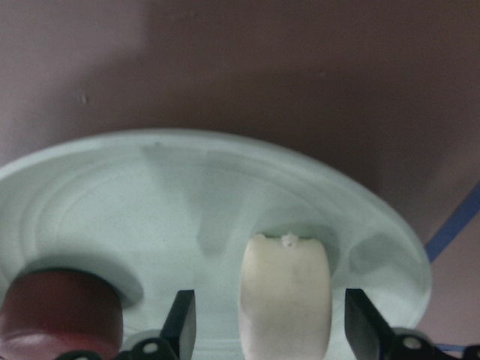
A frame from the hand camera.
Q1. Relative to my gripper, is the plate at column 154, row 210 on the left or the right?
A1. left

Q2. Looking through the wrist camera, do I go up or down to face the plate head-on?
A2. up

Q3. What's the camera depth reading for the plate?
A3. roughly 14.1 cm

